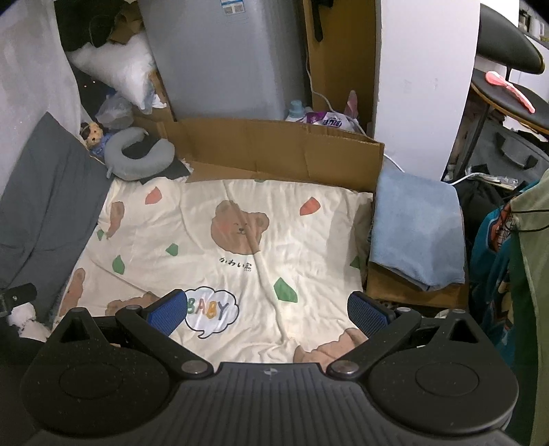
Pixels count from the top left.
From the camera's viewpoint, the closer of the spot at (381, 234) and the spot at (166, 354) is the spot at (166, 354).
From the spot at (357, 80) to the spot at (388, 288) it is 26 in.
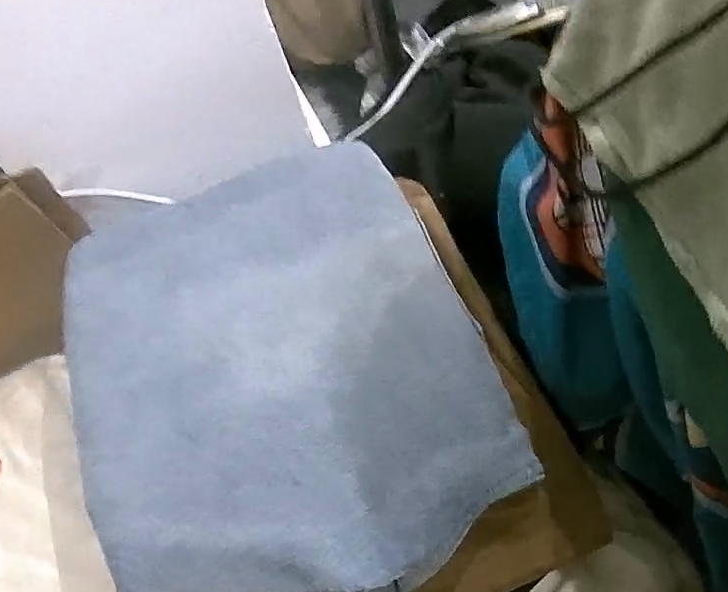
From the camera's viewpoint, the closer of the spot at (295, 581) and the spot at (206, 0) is the spot at (295, 581).
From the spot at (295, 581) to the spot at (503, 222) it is 9 in.
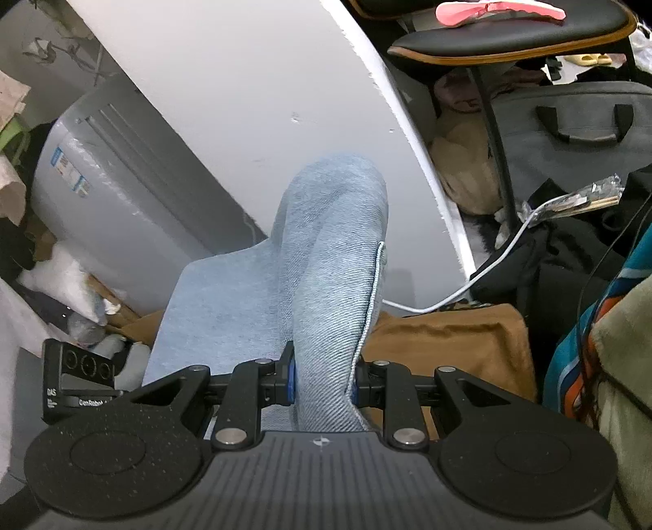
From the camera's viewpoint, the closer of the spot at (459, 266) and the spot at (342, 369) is the spot at (342, 369).
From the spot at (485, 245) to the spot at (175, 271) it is 28 in.
